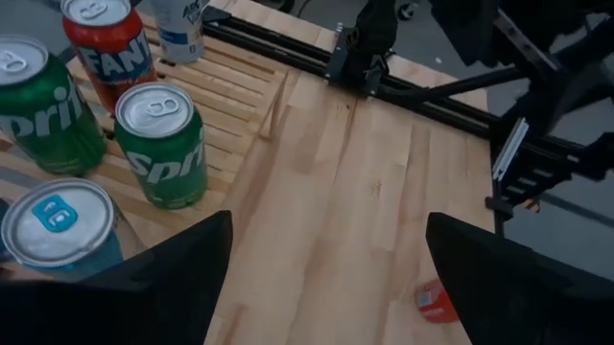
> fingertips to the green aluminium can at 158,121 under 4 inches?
no
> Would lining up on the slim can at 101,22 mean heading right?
no
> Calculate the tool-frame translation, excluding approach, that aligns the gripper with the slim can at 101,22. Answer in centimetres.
left 19.1 centimetres; up 8.9 centimetres
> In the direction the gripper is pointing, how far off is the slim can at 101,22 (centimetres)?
19.8 centimetres
